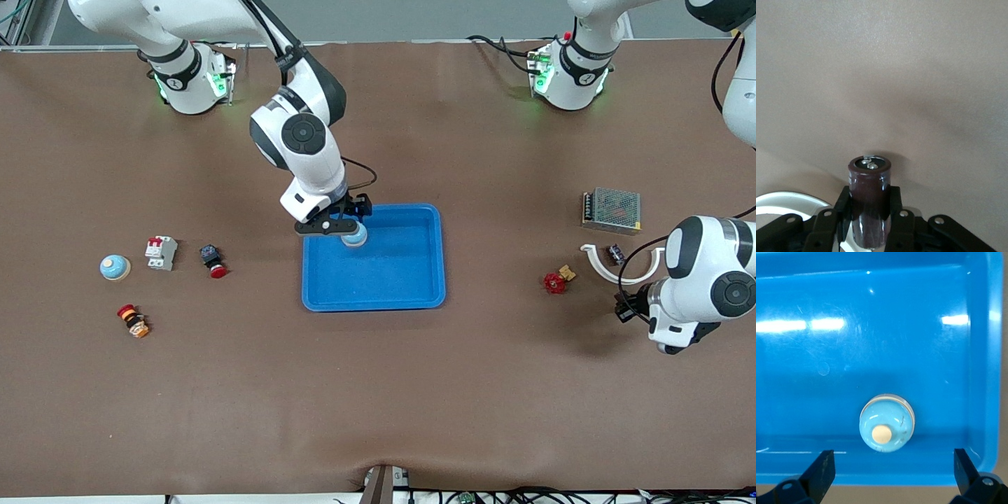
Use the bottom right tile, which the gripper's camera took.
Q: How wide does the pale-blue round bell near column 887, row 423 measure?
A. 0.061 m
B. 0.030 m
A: A.
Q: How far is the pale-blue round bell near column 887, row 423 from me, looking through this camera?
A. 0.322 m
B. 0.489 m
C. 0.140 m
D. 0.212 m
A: D.
